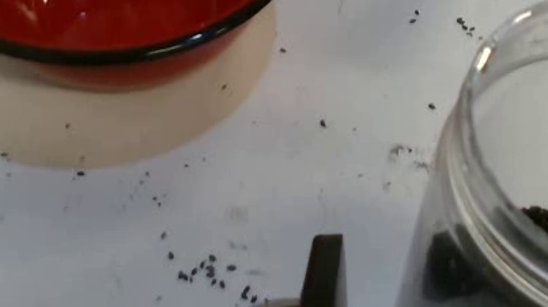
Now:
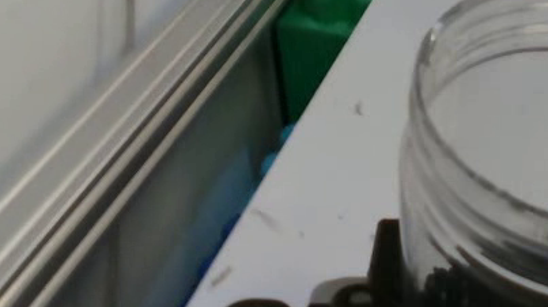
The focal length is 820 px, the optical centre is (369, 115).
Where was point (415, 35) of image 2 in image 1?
out of view
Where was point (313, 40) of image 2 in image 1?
out of view
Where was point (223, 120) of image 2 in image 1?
out of view
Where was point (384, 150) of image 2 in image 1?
out of view
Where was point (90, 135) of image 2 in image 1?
out of view
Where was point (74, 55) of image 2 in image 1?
out of view
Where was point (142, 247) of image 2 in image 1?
out of view
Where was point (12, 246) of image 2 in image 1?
out of view
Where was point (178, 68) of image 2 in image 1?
out of view
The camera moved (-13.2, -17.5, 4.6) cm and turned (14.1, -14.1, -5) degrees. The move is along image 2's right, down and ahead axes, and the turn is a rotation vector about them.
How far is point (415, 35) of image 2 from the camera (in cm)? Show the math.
Same point in image 1: out of view, so can't triangulate
Depth ≈ 70.0 cm
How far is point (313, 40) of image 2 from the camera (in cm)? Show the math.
Same point in image 1: out of view, so can't triangulate
Depth ≈ 88.9 cm
